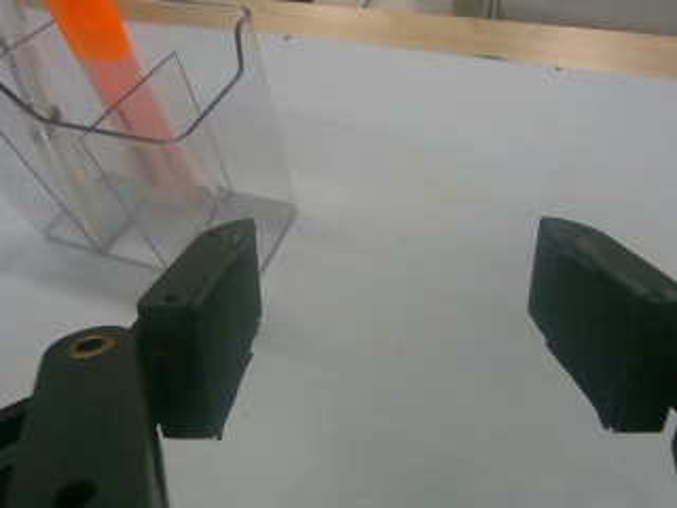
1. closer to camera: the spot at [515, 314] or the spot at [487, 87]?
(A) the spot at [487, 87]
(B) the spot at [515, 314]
B
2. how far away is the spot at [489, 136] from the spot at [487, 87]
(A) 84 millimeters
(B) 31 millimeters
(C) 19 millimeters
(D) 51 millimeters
D
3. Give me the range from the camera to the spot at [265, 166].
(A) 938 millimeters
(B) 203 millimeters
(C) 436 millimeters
B
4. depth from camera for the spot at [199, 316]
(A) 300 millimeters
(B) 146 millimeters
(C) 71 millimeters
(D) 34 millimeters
C
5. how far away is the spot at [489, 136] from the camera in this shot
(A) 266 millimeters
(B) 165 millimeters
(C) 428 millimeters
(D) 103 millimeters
A
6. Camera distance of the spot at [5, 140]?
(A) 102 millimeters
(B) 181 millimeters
B
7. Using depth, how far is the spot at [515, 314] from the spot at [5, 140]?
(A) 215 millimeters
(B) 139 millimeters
A
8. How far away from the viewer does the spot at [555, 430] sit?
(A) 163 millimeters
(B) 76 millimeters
A
